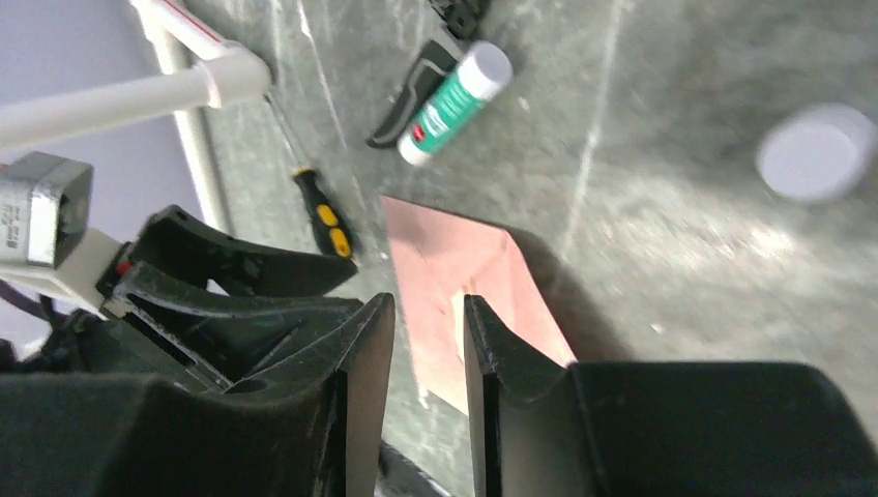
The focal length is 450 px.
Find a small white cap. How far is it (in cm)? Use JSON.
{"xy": [815, 154], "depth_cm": 10.8}
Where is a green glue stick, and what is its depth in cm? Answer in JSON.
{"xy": [479, 77], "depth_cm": 17.6}
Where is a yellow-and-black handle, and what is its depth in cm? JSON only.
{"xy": [327, 223], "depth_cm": 34.8}
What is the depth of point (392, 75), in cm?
24.4
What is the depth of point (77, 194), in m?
0.209
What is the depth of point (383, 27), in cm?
23.4
